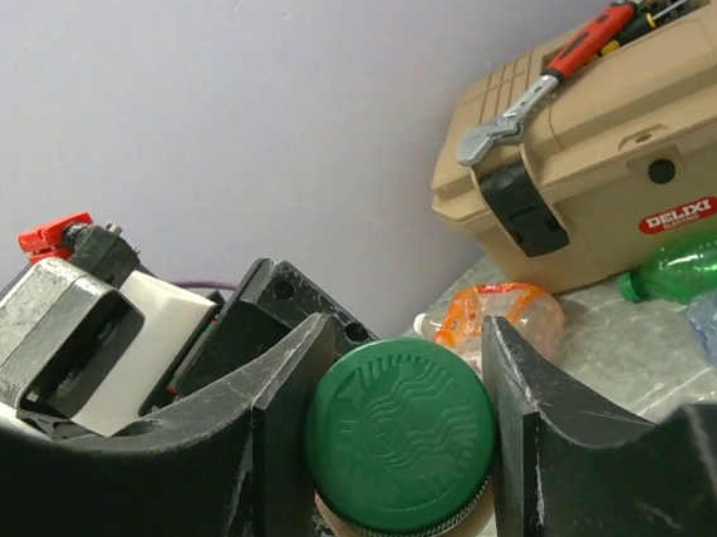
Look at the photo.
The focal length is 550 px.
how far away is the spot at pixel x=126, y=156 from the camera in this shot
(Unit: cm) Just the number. 63.9
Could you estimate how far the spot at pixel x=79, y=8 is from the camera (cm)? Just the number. 58.6
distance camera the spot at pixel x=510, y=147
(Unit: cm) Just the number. 50.2
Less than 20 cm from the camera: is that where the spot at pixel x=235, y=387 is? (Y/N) Y
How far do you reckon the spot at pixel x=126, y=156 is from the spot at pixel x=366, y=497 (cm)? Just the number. 61.5
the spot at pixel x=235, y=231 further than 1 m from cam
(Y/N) N
